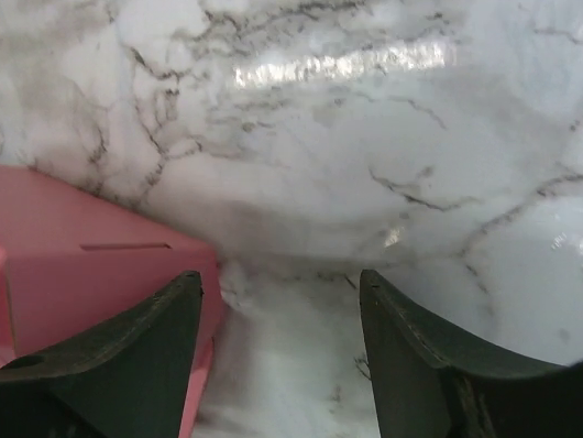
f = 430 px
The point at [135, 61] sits 177 mm from the camera.
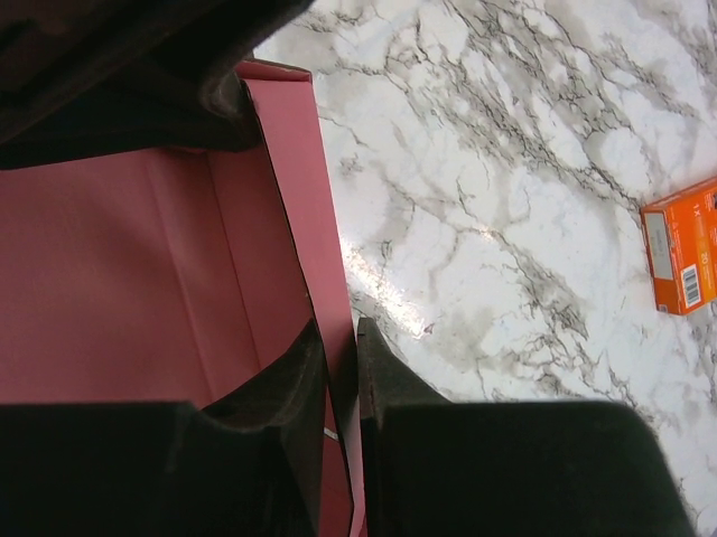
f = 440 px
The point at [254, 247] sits 178 mm from the camera.
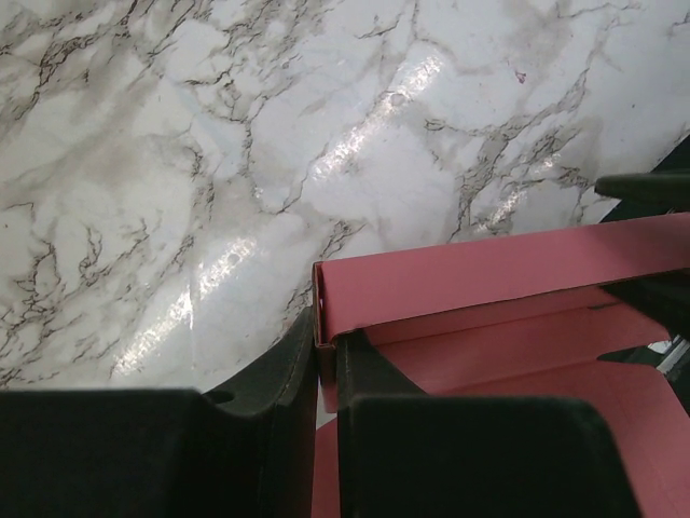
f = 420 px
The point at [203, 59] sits 259 mm from the camera.
